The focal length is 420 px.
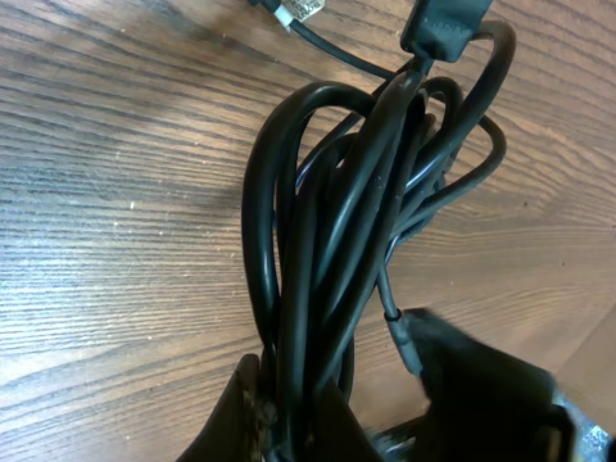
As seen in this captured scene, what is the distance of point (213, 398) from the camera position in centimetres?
27.0

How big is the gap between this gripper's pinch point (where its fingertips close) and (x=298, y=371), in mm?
20

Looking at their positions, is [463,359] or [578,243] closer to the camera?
[463,359]

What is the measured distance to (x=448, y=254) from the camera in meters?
0.332

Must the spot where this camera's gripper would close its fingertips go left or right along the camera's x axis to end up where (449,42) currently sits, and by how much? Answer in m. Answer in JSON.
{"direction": "right", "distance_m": 0.042}

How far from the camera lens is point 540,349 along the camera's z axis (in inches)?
26.47

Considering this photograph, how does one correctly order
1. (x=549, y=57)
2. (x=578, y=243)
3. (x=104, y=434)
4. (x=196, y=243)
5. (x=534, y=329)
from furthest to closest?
(x=534, y=329) > (x=578, y=243) > (x=549, y=57) > (x=104, y=434) > (x=196, y=243)

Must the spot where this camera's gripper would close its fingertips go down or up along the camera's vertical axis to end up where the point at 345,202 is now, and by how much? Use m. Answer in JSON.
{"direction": "up", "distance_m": 0.040}

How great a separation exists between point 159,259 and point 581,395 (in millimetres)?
922

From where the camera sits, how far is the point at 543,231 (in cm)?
40.9

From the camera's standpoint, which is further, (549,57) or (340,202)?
(549,57)

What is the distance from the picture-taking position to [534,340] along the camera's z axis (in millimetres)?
619

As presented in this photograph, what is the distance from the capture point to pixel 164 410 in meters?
0.250

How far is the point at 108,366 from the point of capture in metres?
0.206

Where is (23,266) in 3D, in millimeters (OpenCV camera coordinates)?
(-109, 14, 155)

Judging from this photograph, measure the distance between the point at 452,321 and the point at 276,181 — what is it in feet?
1.228

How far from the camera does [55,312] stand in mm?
173

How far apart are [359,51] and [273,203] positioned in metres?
0.129

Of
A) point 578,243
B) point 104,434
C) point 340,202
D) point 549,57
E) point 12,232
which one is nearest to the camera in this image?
point 340,202

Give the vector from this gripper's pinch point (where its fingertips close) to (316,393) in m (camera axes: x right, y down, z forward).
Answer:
(0.006, -0.004, -0.018)

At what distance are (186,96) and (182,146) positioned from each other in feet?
0.065

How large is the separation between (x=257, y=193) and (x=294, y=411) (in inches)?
1.62

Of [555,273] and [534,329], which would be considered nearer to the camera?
[555,273]

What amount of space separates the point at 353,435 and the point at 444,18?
0.101 m

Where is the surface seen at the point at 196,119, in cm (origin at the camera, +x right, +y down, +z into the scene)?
(-4.3, -4.3, 16.1)

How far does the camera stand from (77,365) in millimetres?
196

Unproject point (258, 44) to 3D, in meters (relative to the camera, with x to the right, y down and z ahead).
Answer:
(-0.019, -0.071, 0.157)
